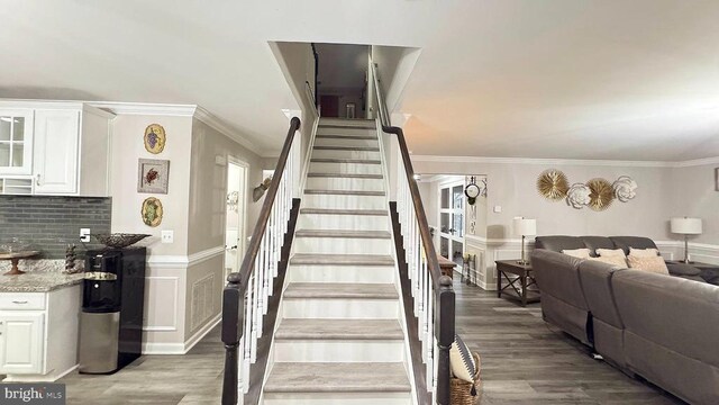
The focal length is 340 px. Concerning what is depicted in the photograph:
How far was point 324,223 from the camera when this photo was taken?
131 inches

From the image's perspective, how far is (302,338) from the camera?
2.25 metres

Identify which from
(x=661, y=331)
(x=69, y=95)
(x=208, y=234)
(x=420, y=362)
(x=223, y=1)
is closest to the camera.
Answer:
(x=223, y=1)

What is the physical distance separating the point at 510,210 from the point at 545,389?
3.80 meters

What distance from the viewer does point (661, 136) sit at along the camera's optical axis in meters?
4.45

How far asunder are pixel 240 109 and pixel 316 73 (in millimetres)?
2887

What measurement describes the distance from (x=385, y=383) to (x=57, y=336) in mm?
2695

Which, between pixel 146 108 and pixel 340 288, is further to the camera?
pixel 146 108

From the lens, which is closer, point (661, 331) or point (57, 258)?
point (661, 331)

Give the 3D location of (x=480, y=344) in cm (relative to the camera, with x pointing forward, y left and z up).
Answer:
(362, -127, -149)

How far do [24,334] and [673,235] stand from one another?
29.2 ft

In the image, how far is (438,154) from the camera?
19.5 feet

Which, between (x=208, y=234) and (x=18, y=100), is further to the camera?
(x=208, y=234)

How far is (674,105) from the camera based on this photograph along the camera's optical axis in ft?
10.5

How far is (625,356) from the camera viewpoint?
292 centimetres

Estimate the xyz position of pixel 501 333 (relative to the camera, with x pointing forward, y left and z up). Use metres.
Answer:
(3.96, -1.63, -1.50)

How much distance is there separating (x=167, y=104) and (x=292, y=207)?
1524 mm

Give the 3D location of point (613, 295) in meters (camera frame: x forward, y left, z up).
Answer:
(2.90, -2.14, -0.78)

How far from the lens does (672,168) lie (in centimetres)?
618

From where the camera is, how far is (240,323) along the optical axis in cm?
166

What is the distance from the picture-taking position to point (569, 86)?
273 centimetres

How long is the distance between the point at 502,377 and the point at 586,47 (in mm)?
2568

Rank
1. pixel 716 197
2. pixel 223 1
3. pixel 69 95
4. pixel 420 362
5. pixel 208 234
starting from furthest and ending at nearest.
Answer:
pixel 716 197
pixel 208 234
pixel 69 95
pixel 420 362
pixel 223 1
